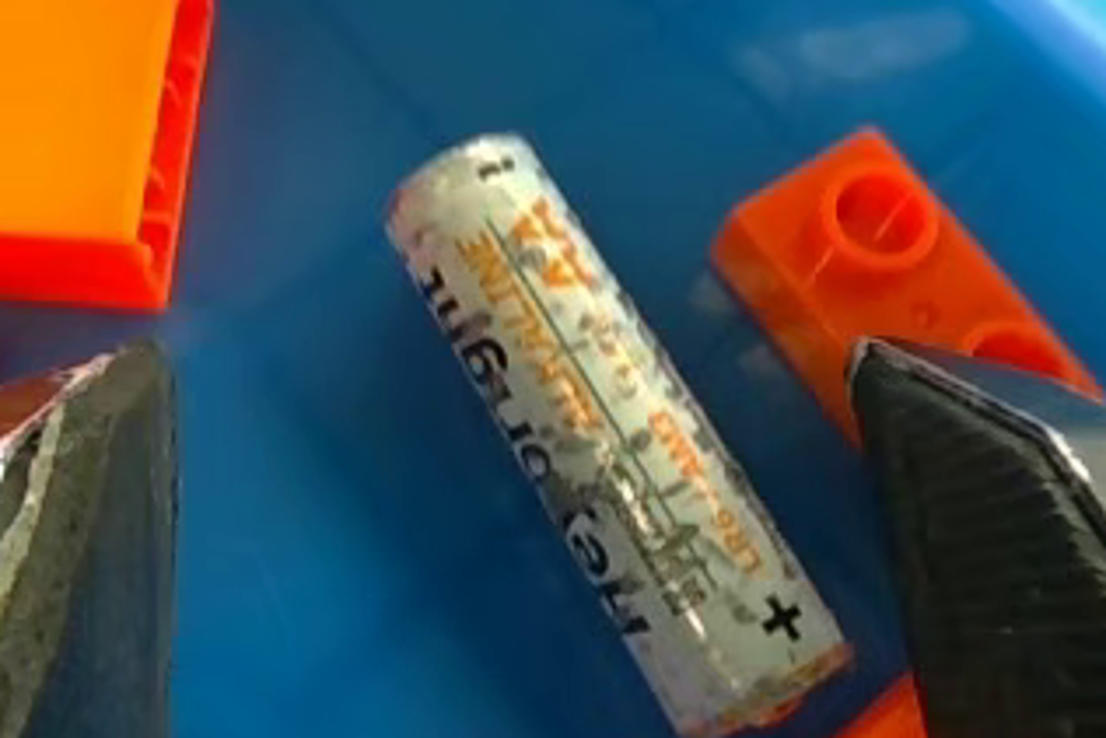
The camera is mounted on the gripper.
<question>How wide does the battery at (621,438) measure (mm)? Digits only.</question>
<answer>14</answer>
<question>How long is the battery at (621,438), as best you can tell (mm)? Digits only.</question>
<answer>50</answer>
